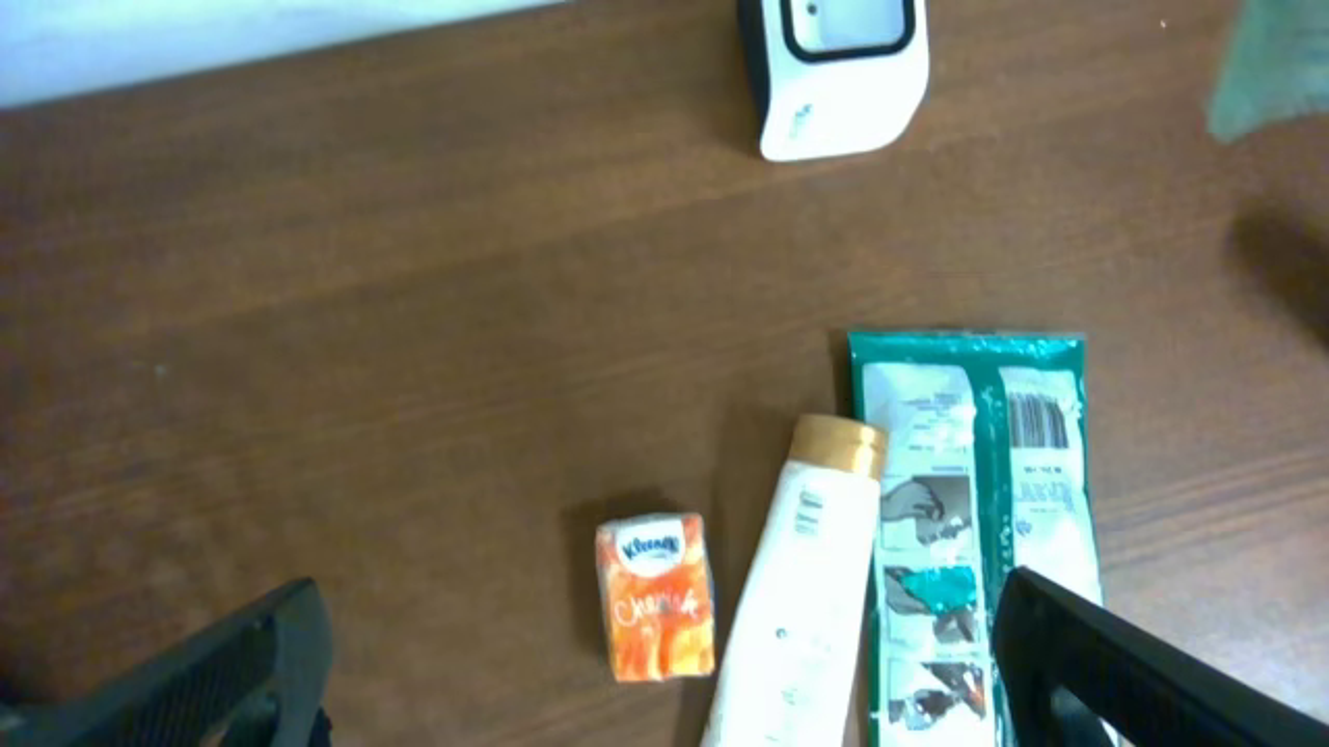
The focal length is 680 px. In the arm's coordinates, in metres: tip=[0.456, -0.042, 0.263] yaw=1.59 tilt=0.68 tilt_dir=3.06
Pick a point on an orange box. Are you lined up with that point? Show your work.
Orange box: at (653, 563)
Spot straight below the gripper: (626, 550)
Error right in the picture ≈ 0.014 m
Error up in the picture ≈ -0.006 m
Picture right, in the arm's axes = (cos(yaw), sin(yaw)) = (cos(1.59), sin(1.59)) = (-0.019, 1.000)
Picture up, in the arm's axes = (-sin(yaw), cos(yaw)) = (-1.000, -0.019)
Move = error right × picture right + error up × picture up = 0.014 × (-0.019, 1.000) + (-0.006) × (-1.000, -0.019) = (0.006, 0.014) m
Target = tip + move = (0.456, -0.042) + (0.006, 0.014) = (0.462, -0.028) m
Distance to move = √(0.006² + 0.014²) = 0.015 m
Lined up (within 0.02 m)? 0.015 < 0.02, so yes
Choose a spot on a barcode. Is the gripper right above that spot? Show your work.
Barcode: at (1035, 411)
Spot straight below the gripper: (626, 550)
Error right in the picture ≈ 0.228 m
Error up in the picture ≈ 0.076 m
Picture right, in the arm's axes = (cos(yaw), sin(yaw)) = (cos(1.59), sin(1.59)) = (-0.019, 1.000)
Picture up, in the arm's axes = (-sin(yaw), cos(yaw)) = (-1.000, -0.019)
Move = error right × picture right + error up × picture up = 0.228 × (-0.019, 1.000) + 0.076 × (-1.000, -0.019) = (-0.080, 0.227) m
Target = tip + move = (0.456, -0.042) + (-0.080, 0.227) = (0.376, 0.185) m
Distance to move = √((-0.080)² + 0.227²) = 0.241 m
Lined up (within 0.02 m)? 0.241 ≥ 0.02, so no
